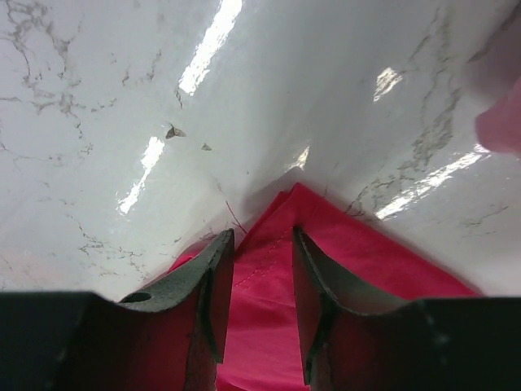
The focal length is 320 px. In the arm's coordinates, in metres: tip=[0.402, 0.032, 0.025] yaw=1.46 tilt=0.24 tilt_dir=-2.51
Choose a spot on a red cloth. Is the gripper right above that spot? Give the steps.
Red cloth: pixel (263, 350)
Spot straight below the gripper: (264, 222)
Gap right in the image: about -0.004 m
Gap up in the image: about -0.157 m
Image right, in the arm's axes = (cos(yaw), sin(yaw)) = (cos(1.46), sin(1.46)) = (0.111, 0.994)
Image up, in the arm's axes = (-sin(yaw), cos(yaw)) = (-0.994, 0.111)
Move = gap right * image right + gap up * image up = -0.004 * (0.111, 0.994) + (-0.157) * (-0.994, 0.111) = (0.156, -0.021) m
Target = tip + move = (0.402, 0.032) + (0.156, -0.021) = (0.558, 0.011) m
Length of the move = sqrt(0.156^2 + (-0.021)^2) = 0.157 m
Lined up (within 0.02 m)? 0.157 >= 0.02, so no
